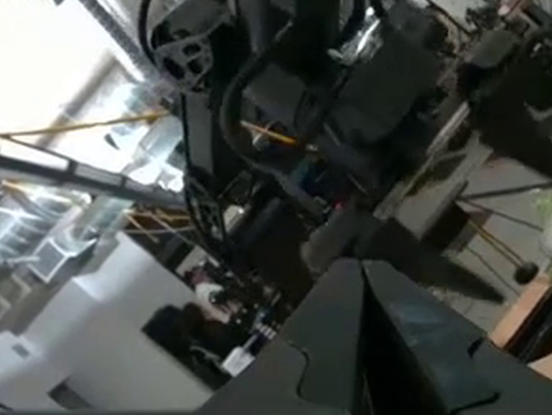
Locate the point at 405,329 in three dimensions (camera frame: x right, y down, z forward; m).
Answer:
(0.017, 0.015, 0.077)

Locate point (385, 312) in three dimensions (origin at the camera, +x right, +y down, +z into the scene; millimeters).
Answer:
(15, 14, 85)

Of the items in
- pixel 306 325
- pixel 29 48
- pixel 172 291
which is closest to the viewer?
pixel 306 325

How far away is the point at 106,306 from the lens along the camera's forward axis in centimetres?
433.4

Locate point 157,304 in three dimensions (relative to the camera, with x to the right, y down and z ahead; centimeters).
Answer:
(-81.4, 66.7, 433.1)

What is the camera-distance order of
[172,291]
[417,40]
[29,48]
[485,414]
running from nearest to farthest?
[485,414] → [417,40] → [29,48] → [172,291]

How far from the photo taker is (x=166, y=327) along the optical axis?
4310 mm

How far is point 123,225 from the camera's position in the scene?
4387mm

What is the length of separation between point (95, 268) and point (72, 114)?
1.08m

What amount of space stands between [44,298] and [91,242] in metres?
0.50

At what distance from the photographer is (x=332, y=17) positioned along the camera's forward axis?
1.056 feet

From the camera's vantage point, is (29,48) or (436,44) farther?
(29,48)

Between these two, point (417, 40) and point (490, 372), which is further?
point (417, 40)

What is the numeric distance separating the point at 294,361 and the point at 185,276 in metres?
4.37

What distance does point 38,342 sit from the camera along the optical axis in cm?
431.4

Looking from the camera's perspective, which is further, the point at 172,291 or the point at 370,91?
the point at 172,291

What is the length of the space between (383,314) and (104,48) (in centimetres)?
428.2

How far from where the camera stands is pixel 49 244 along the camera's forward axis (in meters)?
4.36

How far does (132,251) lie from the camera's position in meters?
4.38

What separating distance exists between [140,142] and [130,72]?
20.03 inches

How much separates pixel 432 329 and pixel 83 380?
14.935 ft

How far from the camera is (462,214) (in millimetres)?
1126

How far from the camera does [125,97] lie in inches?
176.69
